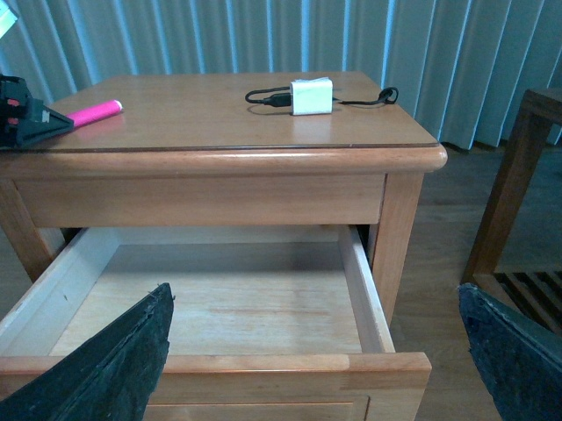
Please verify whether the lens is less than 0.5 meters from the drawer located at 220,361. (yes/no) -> yes
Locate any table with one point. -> 203,115
